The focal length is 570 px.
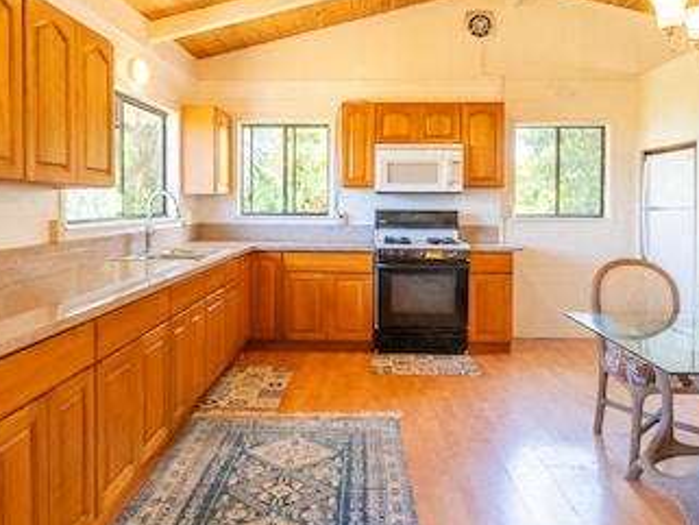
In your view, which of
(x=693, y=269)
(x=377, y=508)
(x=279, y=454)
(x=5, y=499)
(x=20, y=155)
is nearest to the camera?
(x=5, y=499)

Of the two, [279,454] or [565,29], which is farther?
[565,29]

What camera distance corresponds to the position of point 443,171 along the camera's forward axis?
4696mm

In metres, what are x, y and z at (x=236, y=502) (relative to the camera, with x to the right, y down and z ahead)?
(-0.45, 0.93, 2.33)

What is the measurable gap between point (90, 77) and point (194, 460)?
1784 millimetres

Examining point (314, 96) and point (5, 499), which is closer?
point (5, 499)

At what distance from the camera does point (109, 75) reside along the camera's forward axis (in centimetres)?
265

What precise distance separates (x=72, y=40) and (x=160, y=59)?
186 centimetres

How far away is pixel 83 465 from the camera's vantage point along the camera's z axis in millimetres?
1914

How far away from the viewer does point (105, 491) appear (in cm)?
209

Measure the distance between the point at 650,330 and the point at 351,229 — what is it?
296 centimetres

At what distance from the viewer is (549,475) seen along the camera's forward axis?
2.61m

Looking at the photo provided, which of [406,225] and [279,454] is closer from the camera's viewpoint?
[279,454]

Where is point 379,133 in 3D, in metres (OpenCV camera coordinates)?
(0.26, -1.10, 4.74)

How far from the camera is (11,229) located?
2423 millimetres

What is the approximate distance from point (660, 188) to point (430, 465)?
132 inches

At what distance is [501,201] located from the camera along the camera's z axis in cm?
503

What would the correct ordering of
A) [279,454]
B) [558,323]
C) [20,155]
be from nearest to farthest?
[20,155] < [279,454] < [558,323]

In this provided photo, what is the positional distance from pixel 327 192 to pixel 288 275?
943 mm

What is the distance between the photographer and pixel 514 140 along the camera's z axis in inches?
199

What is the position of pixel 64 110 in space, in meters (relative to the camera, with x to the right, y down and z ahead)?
(-1.14, -0.62, 2.23)

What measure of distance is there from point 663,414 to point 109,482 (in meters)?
2.21

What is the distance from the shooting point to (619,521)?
2.25m
